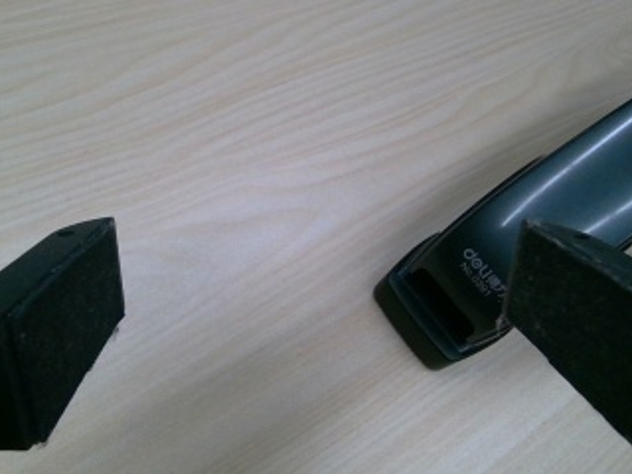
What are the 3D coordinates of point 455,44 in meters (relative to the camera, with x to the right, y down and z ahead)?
(0.095, -0.132, 0.301)

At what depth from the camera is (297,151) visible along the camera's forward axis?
228mm

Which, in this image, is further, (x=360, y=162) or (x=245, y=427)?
(x=360, y=162)

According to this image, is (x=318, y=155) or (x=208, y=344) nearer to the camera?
(x=208, y=344)

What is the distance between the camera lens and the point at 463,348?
0.178 metres

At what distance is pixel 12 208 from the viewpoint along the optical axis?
7.10 inches

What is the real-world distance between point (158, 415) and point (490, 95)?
0.864 feet

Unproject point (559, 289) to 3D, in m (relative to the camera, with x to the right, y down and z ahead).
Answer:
(0.047, 0.010, 0.087)

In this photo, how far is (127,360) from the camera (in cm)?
16.2

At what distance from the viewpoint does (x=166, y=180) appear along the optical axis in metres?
0.203

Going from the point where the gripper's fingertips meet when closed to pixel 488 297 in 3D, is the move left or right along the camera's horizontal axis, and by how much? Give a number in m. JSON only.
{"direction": "right", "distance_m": 0.061}

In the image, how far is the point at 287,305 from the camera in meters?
0.187

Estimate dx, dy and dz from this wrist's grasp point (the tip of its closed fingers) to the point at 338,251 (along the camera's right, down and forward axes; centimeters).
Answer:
(0.9, 0.5, 9.3)

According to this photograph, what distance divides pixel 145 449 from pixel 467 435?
12.6cm

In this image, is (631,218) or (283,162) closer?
(631,218)

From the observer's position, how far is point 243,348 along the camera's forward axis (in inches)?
6.87

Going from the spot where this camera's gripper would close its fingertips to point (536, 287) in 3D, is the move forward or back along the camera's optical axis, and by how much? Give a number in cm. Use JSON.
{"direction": "back", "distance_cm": 1.9}

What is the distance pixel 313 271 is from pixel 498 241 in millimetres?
78

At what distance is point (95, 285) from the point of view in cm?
8.5

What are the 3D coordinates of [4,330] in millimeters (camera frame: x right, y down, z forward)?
(-46, 14, 59)

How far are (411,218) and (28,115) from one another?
0.200 m

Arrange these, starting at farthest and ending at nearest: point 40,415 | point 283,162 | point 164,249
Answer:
point 283,162, point 164,249, point 40,415

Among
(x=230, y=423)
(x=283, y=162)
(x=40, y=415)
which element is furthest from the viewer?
(x=283, y=162)

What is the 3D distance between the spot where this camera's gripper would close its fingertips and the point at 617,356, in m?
0.064

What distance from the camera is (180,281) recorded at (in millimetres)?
182

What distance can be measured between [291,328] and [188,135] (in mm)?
113

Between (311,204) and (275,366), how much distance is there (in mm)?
81
